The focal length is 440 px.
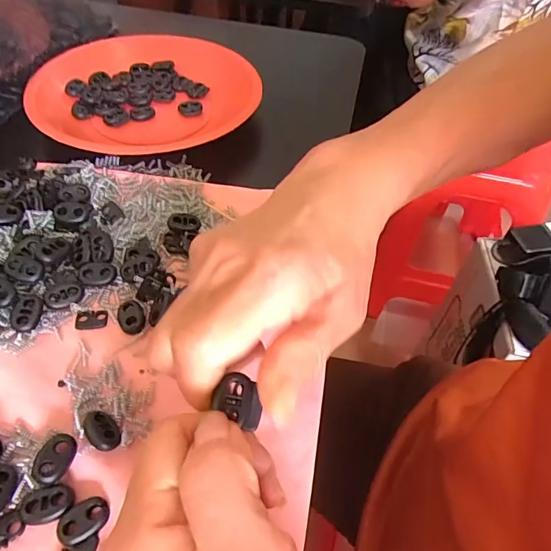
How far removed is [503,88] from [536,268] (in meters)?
0.470

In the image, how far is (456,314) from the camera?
0.778 metres

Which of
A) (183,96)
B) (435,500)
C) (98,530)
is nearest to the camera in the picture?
(98,530)

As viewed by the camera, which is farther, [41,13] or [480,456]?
[41,13]

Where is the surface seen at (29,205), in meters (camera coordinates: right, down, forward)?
(-0.161, -0.046, 0.286)

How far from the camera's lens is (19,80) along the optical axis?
38.1cm

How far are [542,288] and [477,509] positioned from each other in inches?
18.86

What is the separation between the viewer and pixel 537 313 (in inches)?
23.80

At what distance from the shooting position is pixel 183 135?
1.235 ft

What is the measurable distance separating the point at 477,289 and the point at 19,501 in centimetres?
69.4

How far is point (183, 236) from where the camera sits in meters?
0.292

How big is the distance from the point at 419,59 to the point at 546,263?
0.399 meters

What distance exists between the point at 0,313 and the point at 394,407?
36.9 centimetres

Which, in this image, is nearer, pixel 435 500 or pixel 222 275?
pixel 222 275

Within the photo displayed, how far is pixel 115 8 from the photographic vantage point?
51.8 centimetres

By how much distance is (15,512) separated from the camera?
192mm

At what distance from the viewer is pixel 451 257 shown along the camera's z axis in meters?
1.006

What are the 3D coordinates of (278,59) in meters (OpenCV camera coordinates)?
(0.004, -0.277, 0.559)

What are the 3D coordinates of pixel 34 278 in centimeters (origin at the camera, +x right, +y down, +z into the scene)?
(-14.0, 0.2, 25.4)

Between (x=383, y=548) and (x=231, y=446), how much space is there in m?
0.218

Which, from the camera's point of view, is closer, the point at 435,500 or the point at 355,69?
the point at 435,500

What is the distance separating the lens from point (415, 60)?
0.760 metres

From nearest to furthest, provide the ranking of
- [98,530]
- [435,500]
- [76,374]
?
[98,530]
[76,374]
[435,500]
